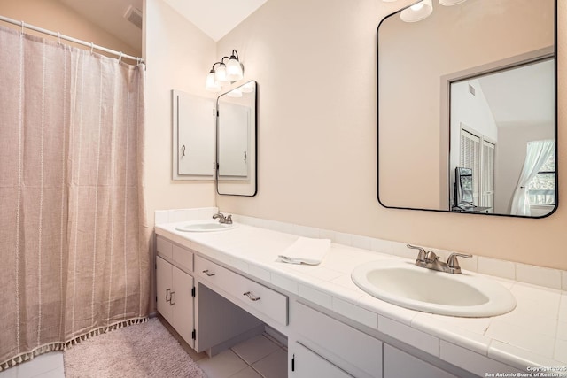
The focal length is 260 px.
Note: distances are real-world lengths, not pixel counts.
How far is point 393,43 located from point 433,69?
0.79ft

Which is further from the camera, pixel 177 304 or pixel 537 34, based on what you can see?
pixel 177 304

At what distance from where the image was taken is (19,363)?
156 cm

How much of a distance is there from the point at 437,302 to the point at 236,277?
0.85 metres

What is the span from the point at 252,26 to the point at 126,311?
2.40 m

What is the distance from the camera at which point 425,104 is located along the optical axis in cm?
114

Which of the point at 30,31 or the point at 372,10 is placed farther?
the point at 30,31

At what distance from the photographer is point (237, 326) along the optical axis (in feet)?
5.99

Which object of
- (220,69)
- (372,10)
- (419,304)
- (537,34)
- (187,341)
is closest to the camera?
(419,304)

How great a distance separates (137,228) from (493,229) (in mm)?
2188

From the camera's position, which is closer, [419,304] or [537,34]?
[419,304]

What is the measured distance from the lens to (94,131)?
5.95 ft

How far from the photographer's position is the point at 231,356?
1.71m

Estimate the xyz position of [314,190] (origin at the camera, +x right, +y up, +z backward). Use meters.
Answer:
(0.19, -0.01, -1.60)

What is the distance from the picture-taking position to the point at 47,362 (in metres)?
1.59

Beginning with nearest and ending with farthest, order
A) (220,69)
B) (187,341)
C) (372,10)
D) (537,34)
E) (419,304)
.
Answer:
(419,304), (537,34), (372,10), (187,341), (220,69)

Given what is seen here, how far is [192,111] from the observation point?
7.38 ft

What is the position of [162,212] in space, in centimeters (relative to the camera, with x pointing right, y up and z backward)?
(-99, -19, -212)

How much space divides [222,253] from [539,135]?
4.40 feet

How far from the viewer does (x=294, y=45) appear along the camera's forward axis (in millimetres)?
1697

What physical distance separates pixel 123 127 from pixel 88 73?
0.40 meters

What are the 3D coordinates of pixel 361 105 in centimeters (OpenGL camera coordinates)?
(41, 44, -136)

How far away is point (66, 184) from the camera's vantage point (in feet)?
5.60
